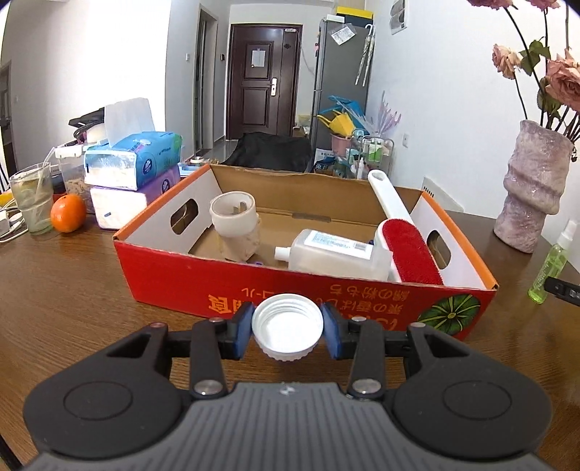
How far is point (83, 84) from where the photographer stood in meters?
1.88

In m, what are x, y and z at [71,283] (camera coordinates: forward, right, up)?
(0.233, -0.247, -0.048)

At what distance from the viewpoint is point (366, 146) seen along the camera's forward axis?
170.6 cm

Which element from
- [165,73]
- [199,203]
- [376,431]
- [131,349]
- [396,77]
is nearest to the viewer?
[376,431]

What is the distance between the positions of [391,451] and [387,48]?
2.58 meters

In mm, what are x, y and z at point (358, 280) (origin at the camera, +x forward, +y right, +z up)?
(176, 46, -26)

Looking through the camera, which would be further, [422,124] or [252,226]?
[422,124]

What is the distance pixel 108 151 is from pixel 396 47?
7.217 ft

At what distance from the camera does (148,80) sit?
1.97 meters

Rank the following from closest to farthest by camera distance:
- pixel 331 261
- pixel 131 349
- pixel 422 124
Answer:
pixel 131 349
pixel 331 261
pixel 422 124

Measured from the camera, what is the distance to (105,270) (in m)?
0.26

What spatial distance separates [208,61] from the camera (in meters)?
3.08

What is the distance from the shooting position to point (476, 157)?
857 millimetres

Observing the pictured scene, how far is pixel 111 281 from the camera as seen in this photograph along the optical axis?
0.813 feet

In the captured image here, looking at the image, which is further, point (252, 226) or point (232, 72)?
point (232, 72)

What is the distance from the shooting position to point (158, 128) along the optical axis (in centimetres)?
222.7

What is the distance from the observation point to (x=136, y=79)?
1.94 meters

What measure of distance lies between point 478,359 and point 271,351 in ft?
0.31

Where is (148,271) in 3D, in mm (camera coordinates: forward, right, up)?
(199, -114, -24)

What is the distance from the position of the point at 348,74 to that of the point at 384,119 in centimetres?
85.2

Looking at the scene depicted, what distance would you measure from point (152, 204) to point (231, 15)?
472.3 centimetres

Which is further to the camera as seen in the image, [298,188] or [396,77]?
[396,77]

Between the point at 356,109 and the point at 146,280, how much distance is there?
94.92 inches
